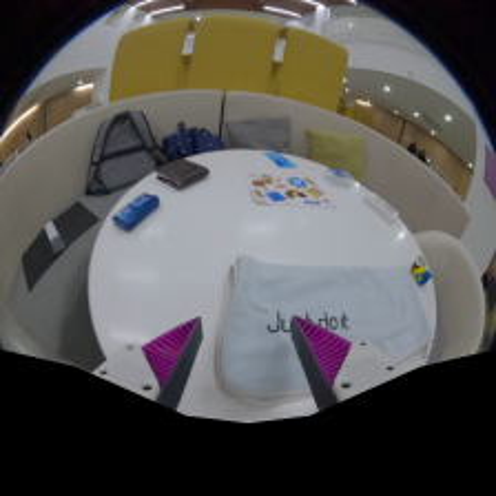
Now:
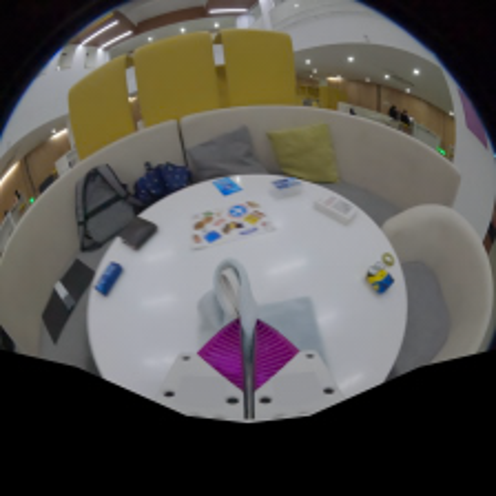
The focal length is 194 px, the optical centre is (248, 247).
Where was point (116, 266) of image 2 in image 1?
[151, 198]
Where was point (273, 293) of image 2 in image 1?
[347, 262]
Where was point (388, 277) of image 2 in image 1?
[427, 273]
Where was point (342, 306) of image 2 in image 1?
[398, 288]
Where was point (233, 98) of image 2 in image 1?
[282, 89]
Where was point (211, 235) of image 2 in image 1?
[274, 195]
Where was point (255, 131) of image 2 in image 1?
[296, 125]
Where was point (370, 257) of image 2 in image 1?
[410, 256]
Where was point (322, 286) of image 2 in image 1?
[383, 267]
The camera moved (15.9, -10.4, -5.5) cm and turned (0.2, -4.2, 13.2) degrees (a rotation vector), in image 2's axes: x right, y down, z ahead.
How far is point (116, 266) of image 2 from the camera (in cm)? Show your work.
Same point in image 1: (151, 198)
Lens distortion: too large to triangulate
Depth by eye ≈ 41.8 cm
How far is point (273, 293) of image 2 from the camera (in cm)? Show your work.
Same point in image 1: (347, 262)
Lens distortion: too large to triangulate
Depth by eye ≈ 36.6 cm
